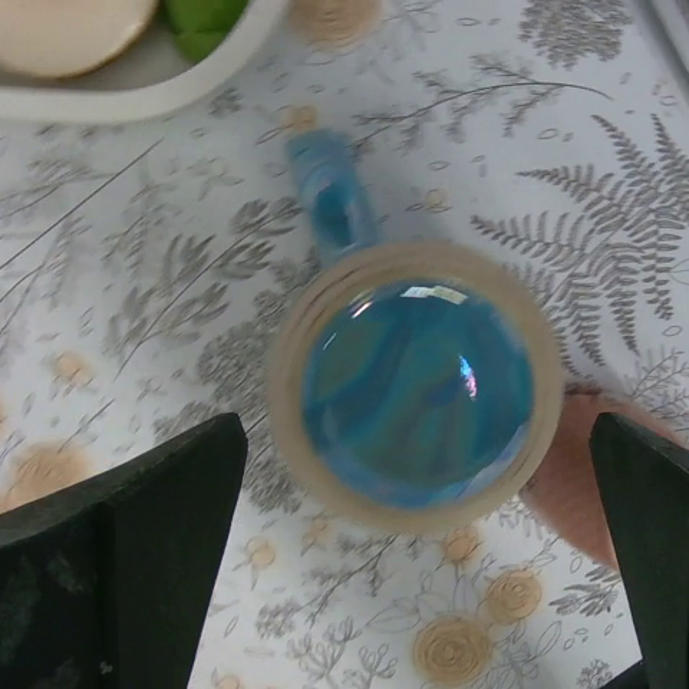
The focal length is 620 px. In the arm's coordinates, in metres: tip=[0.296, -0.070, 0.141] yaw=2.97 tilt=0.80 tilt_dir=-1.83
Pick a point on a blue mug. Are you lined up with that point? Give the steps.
Blue mug: at (412, 372)
Where the gripper would land if lowered vertically: (412, 415)
Offset right in the image ~ 0.000 m
Offset up in the image ~ 0.011 m
Image right, in the arm's axes = (cos(yaw), sin(yaw)) = (cos(2.97), sin(2.97)) = (-0.985, 0.171)
Image up, in the arm's axes = (-sin(yaw), cos(yaw)) = (-0.171, -0.985)
Move = offset right * image right + offset up * image up = 0.000 * (-0.985, 0.171) + 0.011 * (-0.171, -0.985) = (-0.002, -0.011) m
Target = tip + move = (0.296, -0.070) + (-0.002, -0.011) = (0.294, -0.081) m
Distance to move = sqrt((-0.002)**2 + (-0.011)**2) = 0.011 m
Lined up (within 0.02 m)? 0.011 < 0.02, so yes
